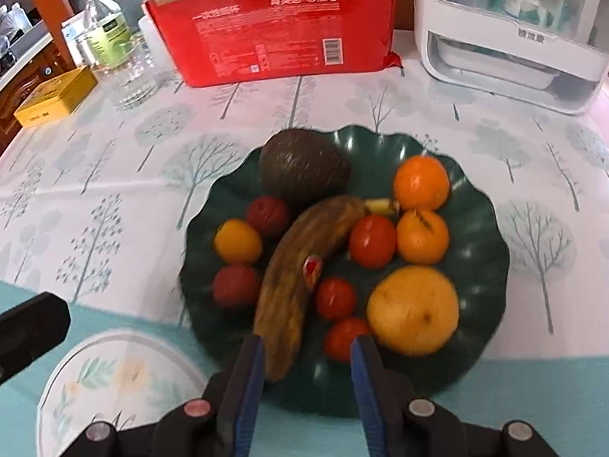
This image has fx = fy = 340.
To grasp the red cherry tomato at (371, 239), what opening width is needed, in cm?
My estimate is 3.2 cm.
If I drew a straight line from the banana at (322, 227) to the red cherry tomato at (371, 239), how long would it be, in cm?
That's roughly 3.4 cm.
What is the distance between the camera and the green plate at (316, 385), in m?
I'd say 0.198 m.
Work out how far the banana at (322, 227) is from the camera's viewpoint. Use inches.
I'd say 8.8 in.
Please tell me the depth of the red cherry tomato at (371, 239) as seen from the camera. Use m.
About 0.223 m from the camera.
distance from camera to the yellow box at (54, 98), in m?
About 0.417 m.
